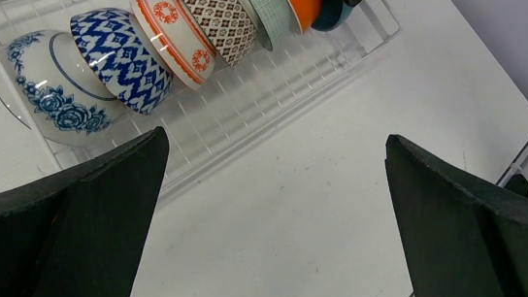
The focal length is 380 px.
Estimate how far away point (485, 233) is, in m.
0.071
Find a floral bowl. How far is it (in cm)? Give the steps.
Position in the image: (71, 105)
Endpoints: (32, 33), (95, 142)
Size in the image = √((95 - 32)² + (142 - 33)²) = 126 px
True size ≈ 10.8 cm
Distance from the camera = focal length × true size / size in the image = 380 × 10.8 / 126 = 32.6 cm
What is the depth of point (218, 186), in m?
0.455
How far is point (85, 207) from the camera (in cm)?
9.1
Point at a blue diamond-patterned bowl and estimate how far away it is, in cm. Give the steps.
Position in the image: (112, 42)
Endpoints: (91, 10), (155, 107)
Size in the image = √((155 - 91)² + (107 - 10)²) = 116 px
True size ≈ 10.4 cm
Distance from the camera = focal length × true size / size in the image = 380 × 10.4 / 116 = 34.1 cm
